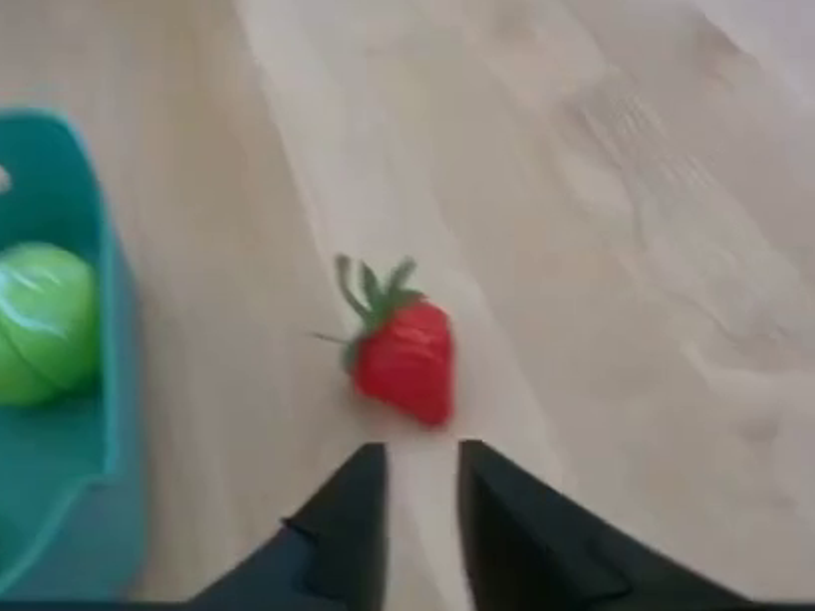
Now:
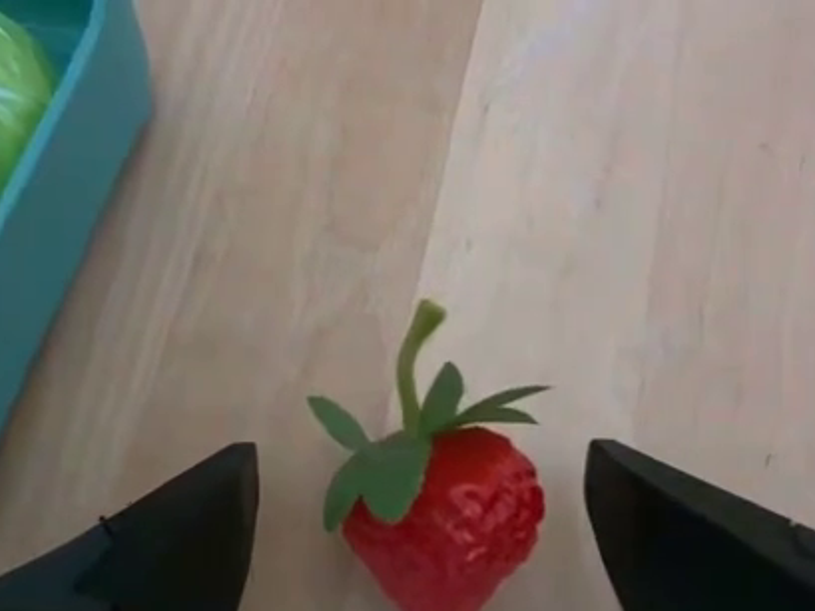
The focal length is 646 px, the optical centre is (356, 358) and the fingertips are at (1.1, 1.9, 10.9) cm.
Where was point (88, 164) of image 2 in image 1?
[128, 303]
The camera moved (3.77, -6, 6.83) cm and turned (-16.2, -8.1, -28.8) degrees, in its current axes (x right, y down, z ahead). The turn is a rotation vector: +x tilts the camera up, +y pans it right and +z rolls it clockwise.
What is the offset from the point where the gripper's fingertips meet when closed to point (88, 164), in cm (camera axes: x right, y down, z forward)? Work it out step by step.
Same point in image 1: (128, 303)
Lens distortion: small
With the camera's turn undone = (128, 303) rotated by (16.2, 8.1, 28.8) degrees = (311, 33)
Shift in x = 311 - 88 = 223 px
Pixels from centre = 311 - 356 = -45 px
Depth = (focal length · move right - pixels from centre · move ahead) / shift = (646 · 3.77 - (-45) · 6.83) / 223 = (2435.42 - (-307.35)) / 223 = 2742.77 / 223 = 12.3 cm
Right of the camera = (x - centre x) · depth / focal length = (88 - 356) · 12.3 / 646 = -5.1 cm
Down from the camera = (y - centre y) · depth / focal length = (164 - 358) · 12.3 / 646 = -3.7 cm
Offset = (right, down, depth) - fingertips = (-5.1, -3.7, 12.3) - (1.1, 1.9, 10.9) = (-6.2, -5.6, 1.4) cm
If I closed now, would that point be between the fingertips? no
